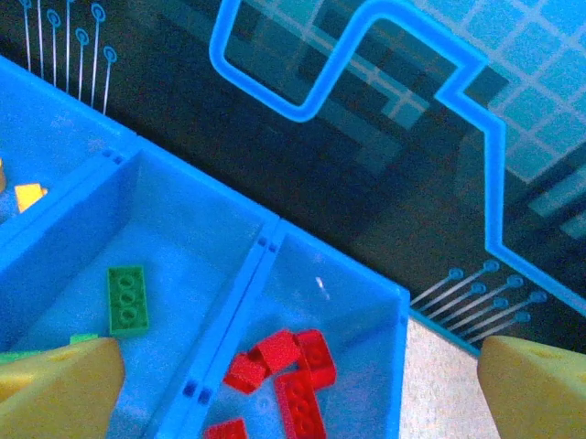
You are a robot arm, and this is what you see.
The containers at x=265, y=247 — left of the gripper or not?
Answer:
Yes.
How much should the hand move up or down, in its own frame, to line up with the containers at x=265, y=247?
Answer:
8.7 cm down.
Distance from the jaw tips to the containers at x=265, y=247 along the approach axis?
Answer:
About 20.7 cm.
